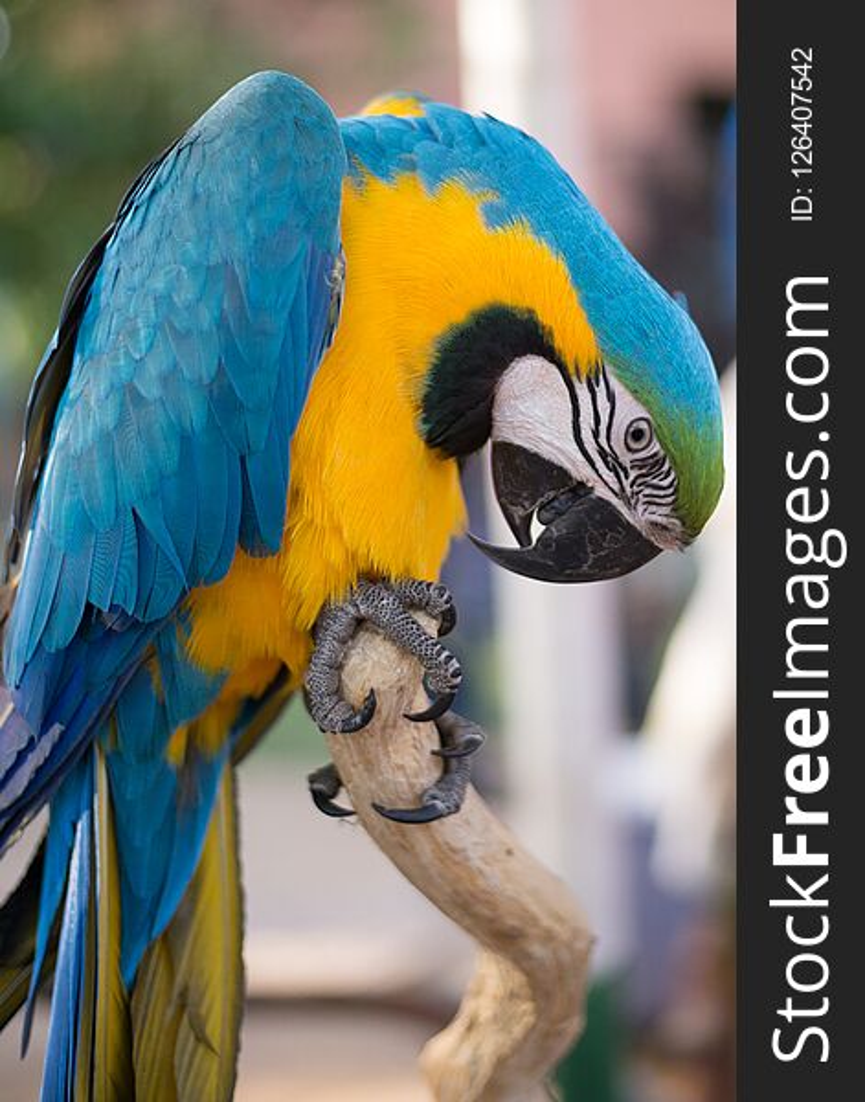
[request] The wooden perch width?
[reply] 35 mm
